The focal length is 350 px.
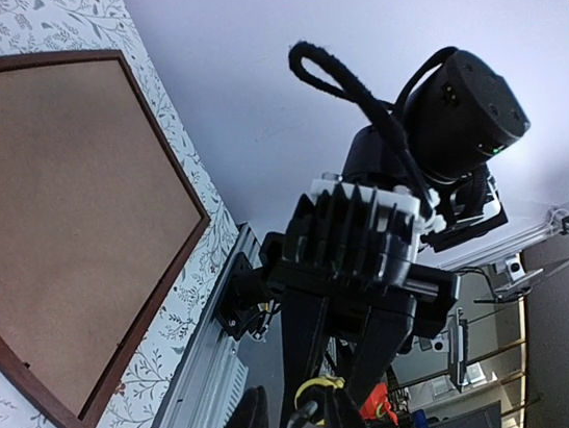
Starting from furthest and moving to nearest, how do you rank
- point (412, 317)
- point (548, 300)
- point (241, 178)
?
point (548, 300), point (241, 178), point (412, 317)

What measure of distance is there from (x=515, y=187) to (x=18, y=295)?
90.4 cm

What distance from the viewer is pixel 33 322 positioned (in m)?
0.233

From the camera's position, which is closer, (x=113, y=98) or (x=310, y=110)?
(x=113, y=98)

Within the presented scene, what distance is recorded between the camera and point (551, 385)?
10.662ft

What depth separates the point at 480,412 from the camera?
9.303 ft

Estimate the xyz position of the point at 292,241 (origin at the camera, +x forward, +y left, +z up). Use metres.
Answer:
(0.091, -0.002, -0.007)

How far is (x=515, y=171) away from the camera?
693mm

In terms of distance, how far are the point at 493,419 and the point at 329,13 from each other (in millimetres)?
3780

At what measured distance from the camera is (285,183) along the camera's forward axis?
0.760m

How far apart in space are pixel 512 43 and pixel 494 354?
5.045 m

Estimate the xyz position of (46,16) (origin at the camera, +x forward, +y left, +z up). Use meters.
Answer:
(0.357, 0.325, 0.269)

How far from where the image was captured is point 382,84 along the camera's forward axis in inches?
25.98

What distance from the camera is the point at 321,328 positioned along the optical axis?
15.3 cm

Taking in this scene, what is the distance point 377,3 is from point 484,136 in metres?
0.590

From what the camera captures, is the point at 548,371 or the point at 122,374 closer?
the point at 122,374

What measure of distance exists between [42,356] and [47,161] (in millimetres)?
192

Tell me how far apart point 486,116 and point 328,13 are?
1.920 feet

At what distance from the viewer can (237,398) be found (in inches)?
18.97

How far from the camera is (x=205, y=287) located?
1.765 ft

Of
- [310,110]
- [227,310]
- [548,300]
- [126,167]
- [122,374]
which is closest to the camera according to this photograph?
[122,374]

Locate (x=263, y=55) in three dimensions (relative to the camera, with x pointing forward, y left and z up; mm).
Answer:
(658, 43, 314)
